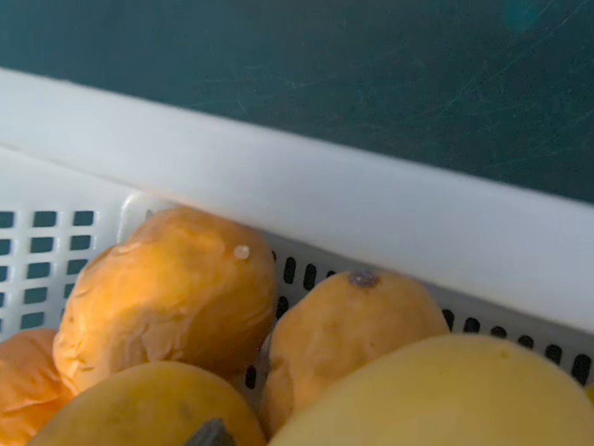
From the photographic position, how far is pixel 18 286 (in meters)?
0.209

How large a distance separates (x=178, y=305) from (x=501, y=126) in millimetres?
118

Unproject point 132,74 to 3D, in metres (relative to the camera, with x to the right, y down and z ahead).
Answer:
(-0.073, -0.065, 0.222)

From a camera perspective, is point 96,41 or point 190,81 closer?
point 190,81

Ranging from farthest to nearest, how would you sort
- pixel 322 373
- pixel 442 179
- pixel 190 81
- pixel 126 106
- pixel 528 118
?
1. pixel 190 81
2. pixel 528 118
3. pixel 322 373
4. pixel 126 106
5. pixel 442 179

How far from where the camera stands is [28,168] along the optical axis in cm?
19.5

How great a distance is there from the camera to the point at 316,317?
0.117 metres

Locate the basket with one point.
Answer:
[446, 236]

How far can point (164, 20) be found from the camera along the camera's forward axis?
0.211 meters

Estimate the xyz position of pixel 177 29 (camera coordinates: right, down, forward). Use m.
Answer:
(-0.051, -0.081, 0.207)

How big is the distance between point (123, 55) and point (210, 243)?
0.422 ft

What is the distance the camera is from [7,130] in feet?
0.302

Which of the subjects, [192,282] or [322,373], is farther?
[192,282]

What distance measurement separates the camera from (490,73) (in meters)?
0.139

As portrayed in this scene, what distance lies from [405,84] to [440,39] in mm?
20

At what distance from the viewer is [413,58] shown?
153mm

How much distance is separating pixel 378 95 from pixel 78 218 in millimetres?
144

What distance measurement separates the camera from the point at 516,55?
13.4 cm
